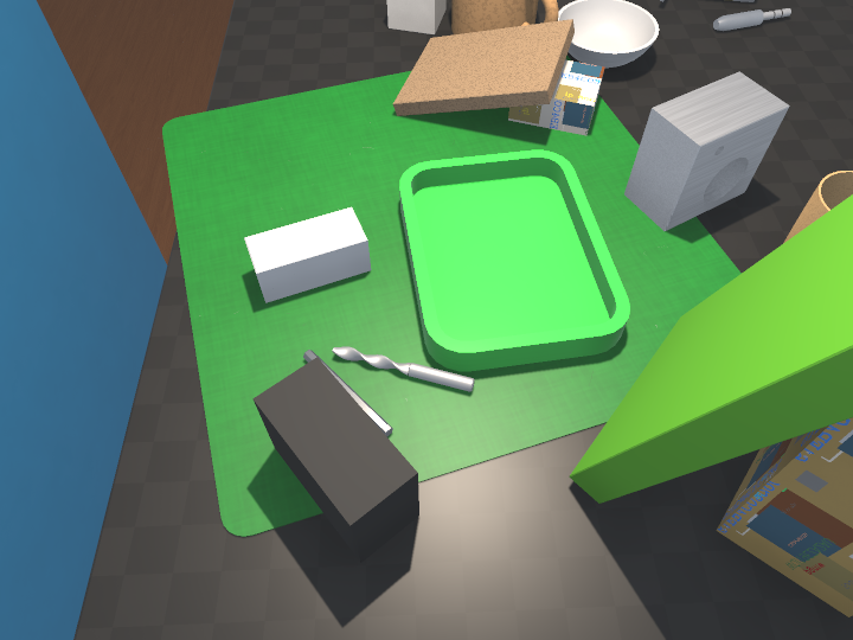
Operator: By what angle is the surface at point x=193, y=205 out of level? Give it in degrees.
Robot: 0
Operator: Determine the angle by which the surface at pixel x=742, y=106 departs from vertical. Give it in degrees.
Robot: 90
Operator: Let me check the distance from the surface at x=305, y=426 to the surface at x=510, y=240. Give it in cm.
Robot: 19.3
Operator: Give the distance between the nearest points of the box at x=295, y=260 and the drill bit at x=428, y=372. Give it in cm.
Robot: 4.7
